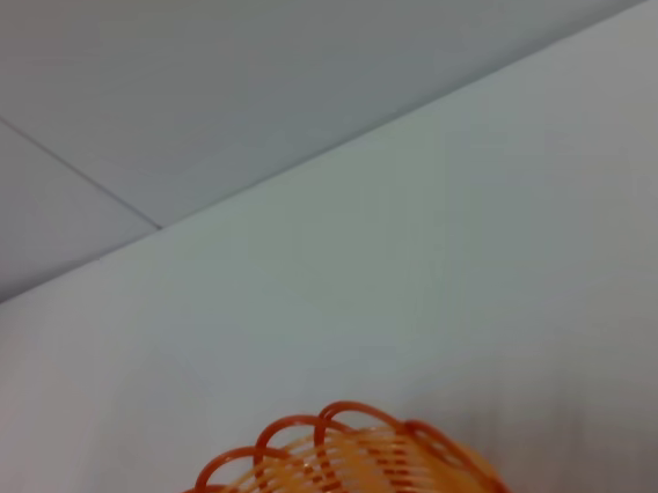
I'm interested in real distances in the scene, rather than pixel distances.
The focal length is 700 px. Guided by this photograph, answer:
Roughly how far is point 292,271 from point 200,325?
0.077m

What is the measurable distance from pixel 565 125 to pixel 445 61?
0.080m

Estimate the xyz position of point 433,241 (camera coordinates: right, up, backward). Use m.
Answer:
(0.049, 0.002, -0.324)

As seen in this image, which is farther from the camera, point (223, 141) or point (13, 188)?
point (13, 188)

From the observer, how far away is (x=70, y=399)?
0.501 m

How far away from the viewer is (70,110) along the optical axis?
445mm

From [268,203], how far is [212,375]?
12.3 cm

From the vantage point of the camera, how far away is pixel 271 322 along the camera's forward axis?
0.379 metres

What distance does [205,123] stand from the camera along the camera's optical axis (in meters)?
0.431

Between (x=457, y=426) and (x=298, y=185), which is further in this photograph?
(x=298, y=185)

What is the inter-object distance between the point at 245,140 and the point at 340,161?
0.208 ft

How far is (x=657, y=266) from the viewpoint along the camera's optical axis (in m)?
0.239

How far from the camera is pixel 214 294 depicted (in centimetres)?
44.0

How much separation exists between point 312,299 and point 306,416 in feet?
0.227

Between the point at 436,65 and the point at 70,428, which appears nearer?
the point at 436,65

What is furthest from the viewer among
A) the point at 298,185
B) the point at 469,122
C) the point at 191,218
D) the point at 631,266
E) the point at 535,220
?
the point at 191,218

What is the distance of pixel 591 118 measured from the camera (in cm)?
29.8

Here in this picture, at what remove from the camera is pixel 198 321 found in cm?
43.6

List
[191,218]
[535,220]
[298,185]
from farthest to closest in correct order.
[191,218], [298,185], [535,220]

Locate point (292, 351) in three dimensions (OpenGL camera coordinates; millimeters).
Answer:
(-18, -53, -353)

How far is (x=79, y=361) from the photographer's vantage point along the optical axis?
0.528m

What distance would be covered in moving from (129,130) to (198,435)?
0.201 meters

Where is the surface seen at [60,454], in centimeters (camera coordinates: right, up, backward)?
(-17.6, -13.7, -46.6)
